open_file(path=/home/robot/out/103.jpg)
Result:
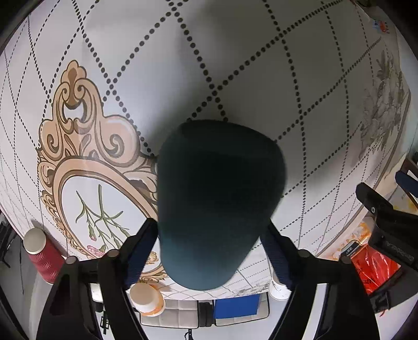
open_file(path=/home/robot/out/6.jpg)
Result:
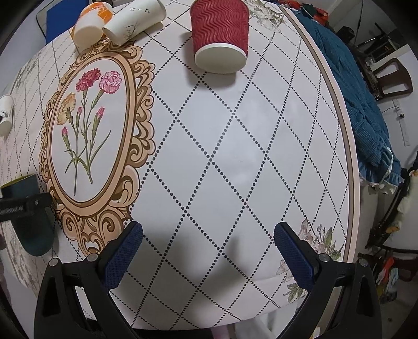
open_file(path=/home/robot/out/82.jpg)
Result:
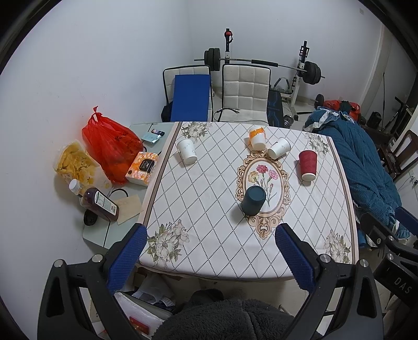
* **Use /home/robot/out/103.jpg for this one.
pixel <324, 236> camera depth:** 22.6 cm
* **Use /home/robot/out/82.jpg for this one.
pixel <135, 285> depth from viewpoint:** 91.9 cm
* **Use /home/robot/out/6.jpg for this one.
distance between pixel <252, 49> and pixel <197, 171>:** 21.5 cm
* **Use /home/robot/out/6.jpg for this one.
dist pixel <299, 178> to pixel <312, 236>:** 9.1 cm
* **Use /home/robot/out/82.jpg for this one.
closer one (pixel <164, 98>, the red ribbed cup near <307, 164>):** The red ribbed cup near <307, 164>
